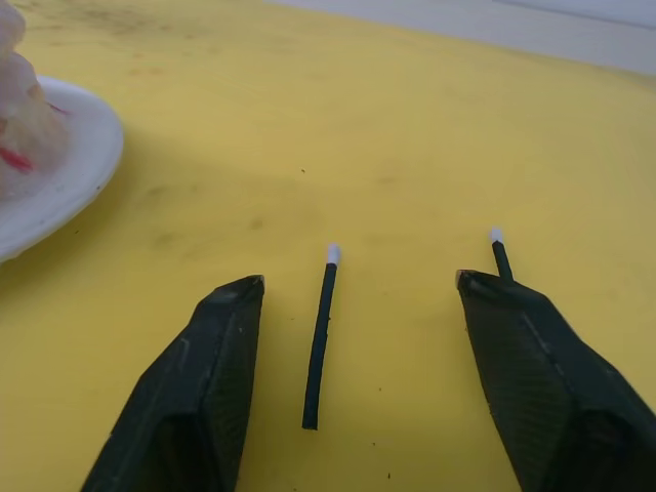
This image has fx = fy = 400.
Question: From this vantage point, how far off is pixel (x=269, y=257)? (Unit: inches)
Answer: 4.9 in from the camera.

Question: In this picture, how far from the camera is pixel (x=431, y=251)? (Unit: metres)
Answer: Approximately 0.135 m.

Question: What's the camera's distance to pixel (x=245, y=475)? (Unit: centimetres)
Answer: It's roughly 7.9 cm from the lens.

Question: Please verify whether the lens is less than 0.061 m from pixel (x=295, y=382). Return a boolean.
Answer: False

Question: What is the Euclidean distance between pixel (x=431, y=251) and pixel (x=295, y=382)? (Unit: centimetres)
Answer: It comes to 6.5 cm.

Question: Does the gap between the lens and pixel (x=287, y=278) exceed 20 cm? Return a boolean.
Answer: False

